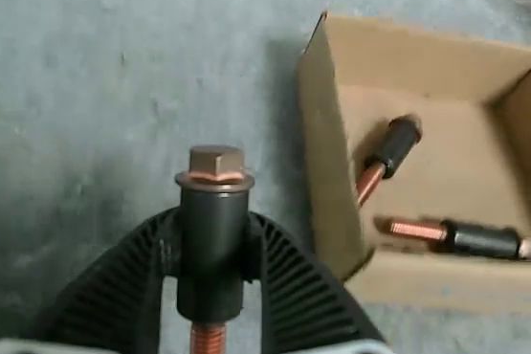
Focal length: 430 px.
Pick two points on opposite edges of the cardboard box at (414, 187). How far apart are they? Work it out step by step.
Real span ~ 15.7 cm
Endpoints: (414, 30), (414, 304)
Apparent span = 304 - 30 = 274 px
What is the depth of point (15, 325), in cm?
17.3
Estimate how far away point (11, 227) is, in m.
0.195
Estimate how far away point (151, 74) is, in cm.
27.1
